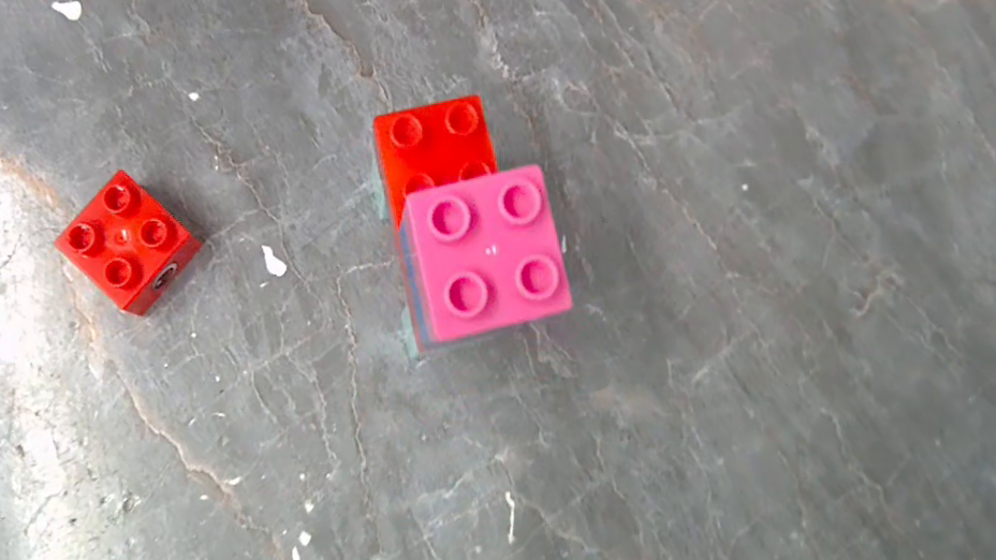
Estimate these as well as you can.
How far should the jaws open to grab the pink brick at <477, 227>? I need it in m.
0.034
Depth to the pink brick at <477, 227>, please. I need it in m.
0.161
